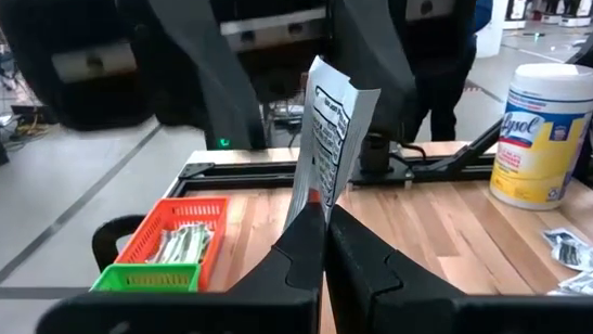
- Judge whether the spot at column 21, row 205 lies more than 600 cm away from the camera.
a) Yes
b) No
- b
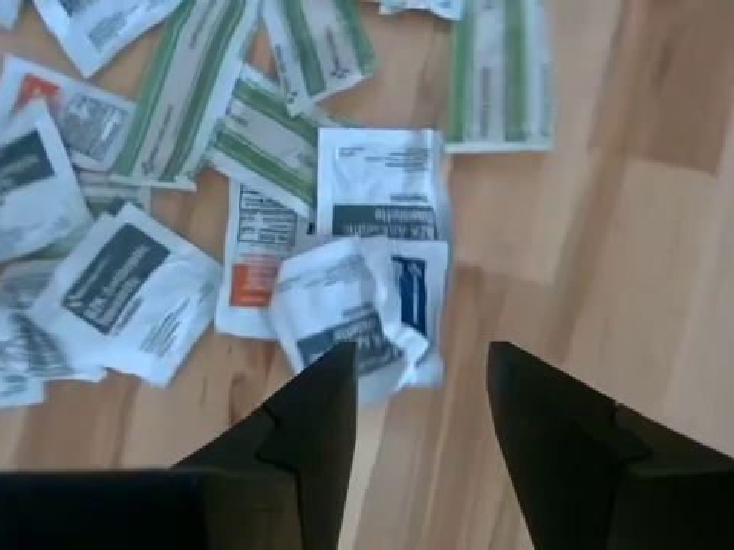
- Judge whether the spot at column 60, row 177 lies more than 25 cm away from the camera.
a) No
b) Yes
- a
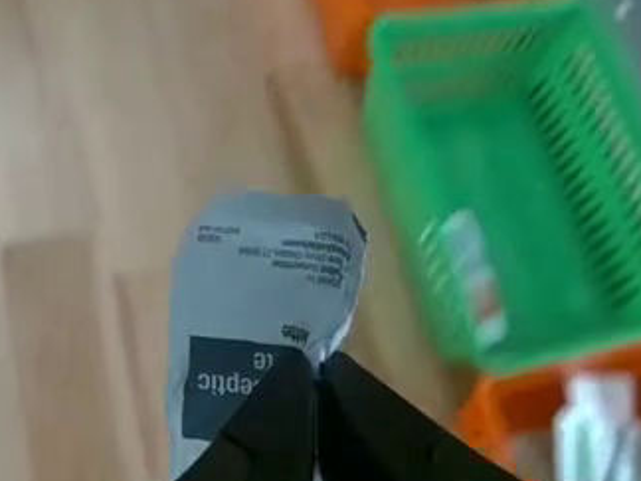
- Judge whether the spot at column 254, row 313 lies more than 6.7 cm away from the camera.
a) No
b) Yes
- b
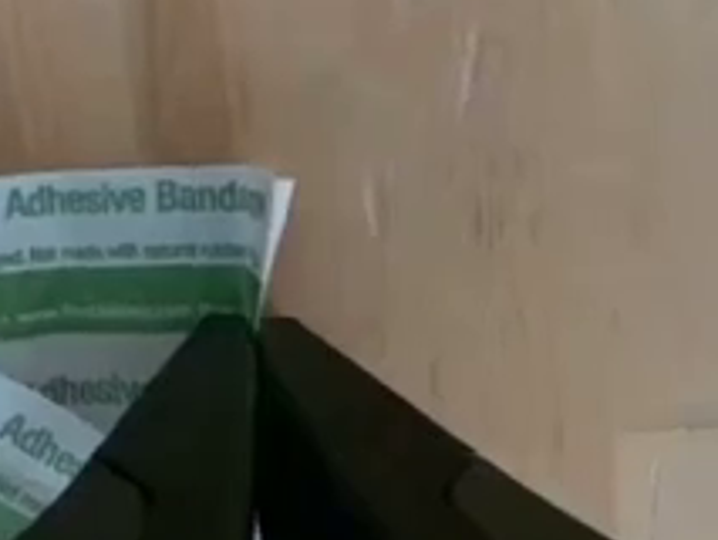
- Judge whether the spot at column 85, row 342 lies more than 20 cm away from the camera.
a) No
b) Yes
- a
